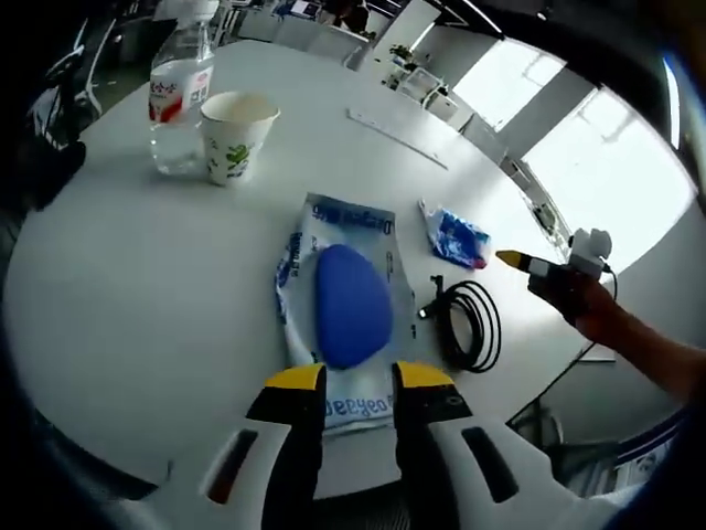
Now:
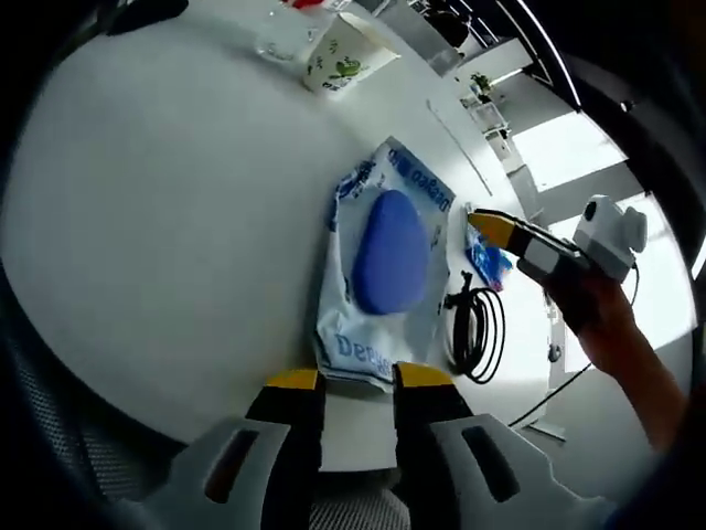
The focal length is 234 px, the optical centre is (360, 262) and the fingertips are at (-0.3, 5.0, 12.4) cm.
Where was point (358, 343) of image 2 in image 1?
[337, 400]
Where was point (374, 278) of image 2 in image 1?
[340, 340]
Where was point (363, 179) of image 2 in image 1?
[296, 255]
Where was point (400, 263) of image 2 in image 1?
[359, 313]
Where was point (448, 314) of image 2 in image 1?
[428, 324]
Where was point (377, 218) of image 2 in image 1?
[323, 283]
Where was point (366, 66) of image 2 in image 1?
[252, 143]
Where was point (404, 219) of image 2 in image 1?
[350, 268]
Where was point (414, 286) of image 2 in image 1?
[381, 325]
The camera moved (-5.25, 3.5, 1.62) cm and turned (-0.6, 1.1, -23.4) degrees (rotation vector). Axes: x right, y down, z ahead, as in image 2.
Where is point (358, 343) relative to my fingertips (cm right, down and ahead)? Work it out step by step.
In image 1: (337, 400)
Lens distortion: too large to triangulate
Depth ≈ 12.3 cm
Right of the camera = (x - centre x) × depth / focal length = (358 - 360) × 12.3 / 234 = -0.1 cm
Down from the camera = (y - centre y) × depth / focal length = (343 - 262) × 12.3 / 234 = 4.3 cm
From the fingertips = (right, down, depth) - fingertips = (-0.1, 4.3, 12.3) - (-0.3, 5.0, 12.4) = (0.2, -0.7, -0.1) cm
Would the fingertips close on that exact spot? yes
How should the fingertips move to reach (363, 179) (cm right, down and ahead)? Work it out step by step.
In image 1: (296, 255)
Lens distortion: small
With the camera's turn undone = (296, 255) rotated by (0.6, -1.1, 23.4) degrees = (300, 227)
Disparity in x = 300 - 363 = -63 px
Pixels from centre = 300 - 360 = -60 px
Depth = (focal length × move right - pixels from centre × move ahead) / disparity = (234 × (-5.25) - (-60) × 1.62) / (-63) = (-1228.5 - (-97.2)) / (-63) = -1131.3 / (-63) = 18.0 cm
Right of the camera ≈ 0.2 cm
Down from the camera ≈ -6.7 cm
From the fingertips = (right, down, depth) - fingertips = (0.2, -6.7, 18.0) - (-0.3, 5.0, 12.4) = (0.5, -11.7, 5.6) cm
Would the fingertips close on that exact spot? no
